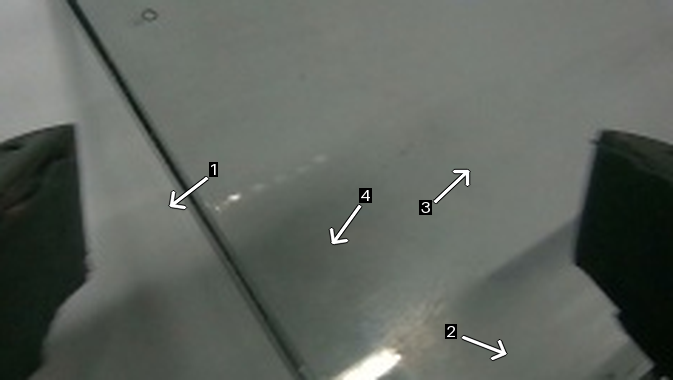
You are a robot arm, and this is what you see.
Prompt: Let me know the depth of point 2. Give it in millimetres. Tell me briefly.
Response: 142 millimeters or so.

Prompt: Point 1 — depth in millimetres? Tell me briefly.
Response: 122 millimeters.

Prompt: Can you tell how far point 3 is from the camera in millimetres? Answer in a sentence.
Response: The camera is 154 millimeters from point 3.

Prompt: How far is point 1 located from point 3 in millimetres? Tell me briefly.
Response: Just about 73 millimeters.

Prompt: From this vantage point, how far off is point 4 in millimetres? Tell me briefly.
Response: Somewhere near 135 millimeters.

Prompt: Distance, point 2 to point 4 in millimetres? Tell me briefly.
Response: Looks like 45 millimeters.

